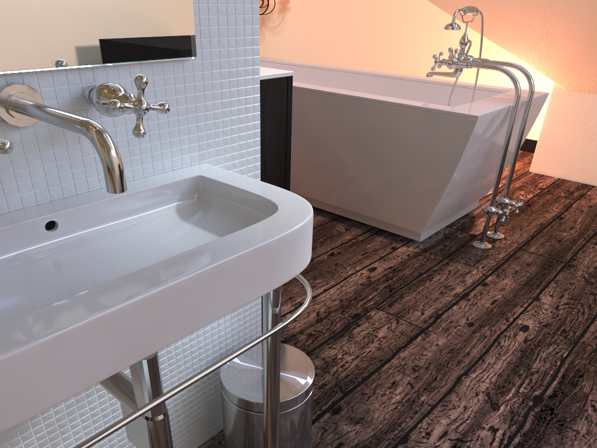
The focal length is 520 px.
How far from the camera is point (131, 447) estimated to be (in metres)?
1.15

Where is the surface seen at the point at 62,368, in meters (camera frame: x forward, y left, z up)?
(0.51, 0.23, -0.12)

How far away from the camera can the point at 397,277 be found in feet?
7.09

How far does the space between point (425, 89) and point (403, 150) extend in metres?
0.77

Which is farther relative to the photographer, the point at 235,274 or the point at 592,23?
the point at 592,23

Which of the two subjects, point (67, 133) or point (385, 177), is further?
point (385, 177)

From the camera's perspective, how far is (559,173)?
135 inches

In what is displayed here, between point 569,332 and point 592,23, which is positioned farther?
point 592,23

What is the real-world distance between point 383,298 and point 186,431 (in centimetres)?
98

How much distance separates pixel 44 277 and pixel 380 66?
441 centimetres

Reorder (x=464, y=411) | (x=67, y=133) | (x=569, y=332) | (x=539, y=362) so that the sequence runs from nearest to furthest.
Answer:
(x=67, y=133) → (x=464, y=411) → (x=539, y=362) → (x=569, y=332)

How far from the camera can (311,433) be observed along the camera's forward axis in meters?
1.40

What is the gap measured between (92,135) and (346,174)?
1.97m

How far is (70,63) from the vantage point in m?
0.73

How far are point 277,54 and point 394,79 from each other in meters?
2.79

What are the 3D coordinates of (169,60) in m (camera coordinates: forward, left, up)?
(0.87, 0.22, 0.31)

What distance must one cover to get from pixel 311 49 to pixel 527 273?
361 centimetres

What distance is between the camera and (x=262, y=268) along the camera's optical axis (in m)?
0.69

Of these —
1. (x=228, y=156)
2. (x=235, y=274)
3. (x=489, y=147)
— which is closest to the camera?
(x=235, y=274)

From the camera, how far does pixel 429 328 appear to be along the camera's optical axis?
6.03ft

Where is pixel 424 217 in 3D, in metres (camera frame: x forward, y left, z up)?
(2.29, -0.56, 0.12)

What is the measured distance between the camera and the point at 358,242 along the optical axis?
2453 millimetres

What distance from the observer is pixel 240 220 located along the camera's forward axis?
86 cm
